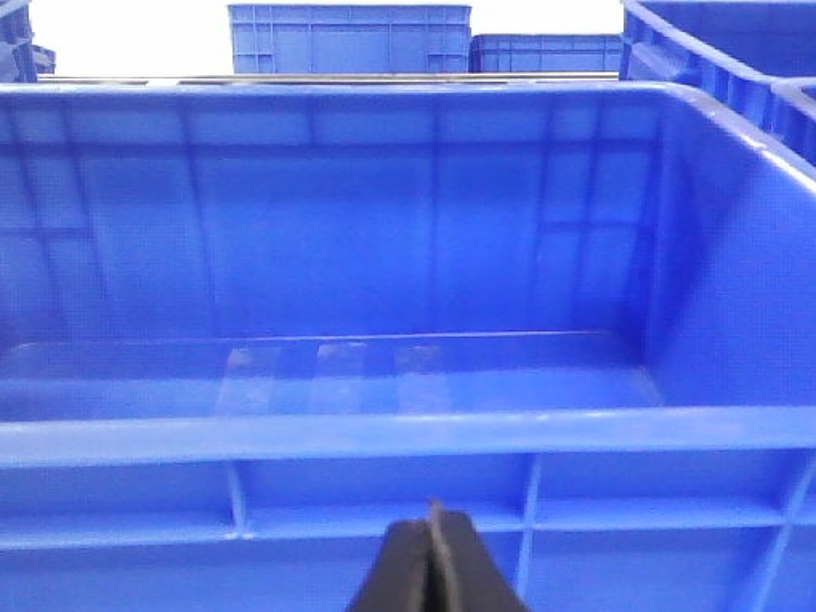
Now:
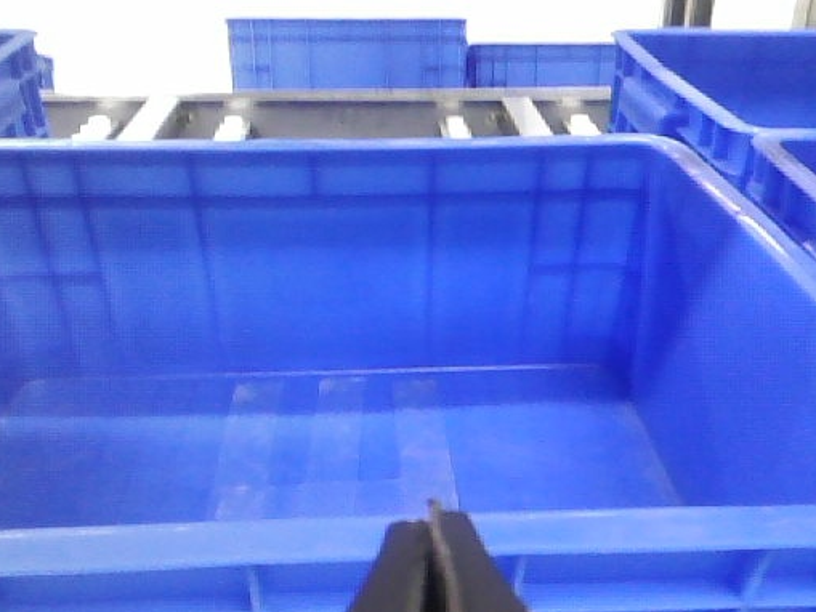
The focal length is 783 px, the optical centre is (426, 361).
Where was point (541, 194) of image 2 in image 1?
[550, 145]
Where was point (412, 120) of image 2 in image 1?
hidden
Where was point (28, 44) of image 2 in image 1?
[22, 8]
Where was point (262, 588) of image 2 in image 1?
[246, 499]
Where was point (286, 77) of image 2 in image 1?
[288, 65]
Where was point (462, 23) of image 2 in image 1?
[467, 10]
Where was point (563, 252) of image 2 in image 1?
[573, 208]
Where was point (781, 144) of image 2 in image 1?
[802, 90]
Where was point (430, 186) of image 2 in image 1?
[434, 135]
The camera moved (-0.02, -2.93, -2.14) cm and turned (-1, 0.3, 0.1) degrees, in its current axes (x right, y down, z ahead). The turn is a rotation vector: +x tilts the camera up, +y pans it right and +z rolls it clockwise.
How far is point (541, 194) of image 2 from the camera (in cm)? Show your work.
In image 1: (550, 145)
Lens distortion: small
With the camera's turn undone = (550, 145) rotated by (1, -0.3, -0.1) degrees = (546, 130)
Parallax in y = 130 - 194 = -64 px
Pixels from centre = 130 - 361 = -231 px
Depth = (focal length * move down - pixels from centre * move ahead) / parallax = (783 * (-2.93) - (-231) * (-2.14)) / (-64) = (-2294.19 - 494.34) / (-64) = -2788.53 / (-64) = 43.6 cm
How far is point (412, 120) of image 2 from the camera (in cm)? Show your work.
In image 1: hidden, so can't triangulate
Depth by eye ≈ 91.9 cm
